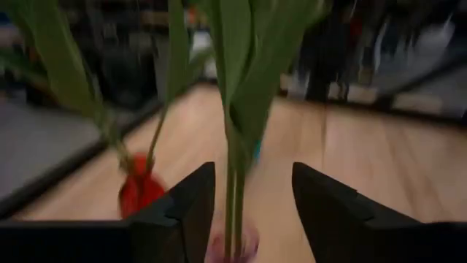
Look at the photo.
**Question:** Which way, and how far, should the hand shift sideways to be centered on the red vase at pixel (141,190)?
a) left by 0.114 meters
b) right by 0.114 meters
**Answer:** a) left by 0.114 meters

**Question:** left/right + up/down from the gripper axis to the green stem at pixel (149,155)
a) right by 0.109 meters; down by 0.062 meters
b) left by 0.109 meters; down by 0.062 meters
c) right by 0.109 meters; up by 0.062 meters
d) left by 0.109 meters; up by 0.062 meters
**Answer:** b) left by 0.109 meters; down by 0.062 meters

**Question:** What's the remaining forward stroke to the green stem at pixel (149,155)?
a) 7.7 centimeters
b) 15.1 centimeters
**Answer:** b) 15.1 centimeters

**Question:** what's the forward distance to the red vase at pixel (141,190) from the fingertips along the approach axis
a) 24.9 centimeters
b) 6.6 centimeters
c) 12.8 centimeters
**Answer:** c) 12.8 centimeters

